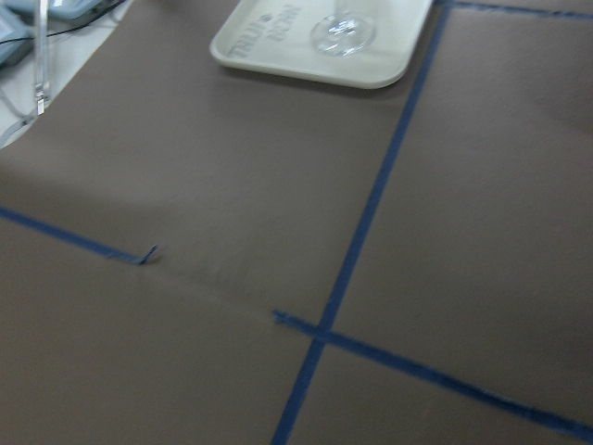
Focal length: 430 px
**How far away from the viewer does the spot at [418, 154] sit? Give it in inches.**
It's about 14.9 inches away.

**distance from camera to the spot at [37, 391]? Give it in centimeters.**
33.0 centimeters, roughly.

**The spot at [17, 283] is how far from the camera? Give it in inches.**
15.2 inches or so.

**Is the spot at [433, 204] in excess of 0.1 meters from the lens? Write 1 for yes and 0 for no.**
1

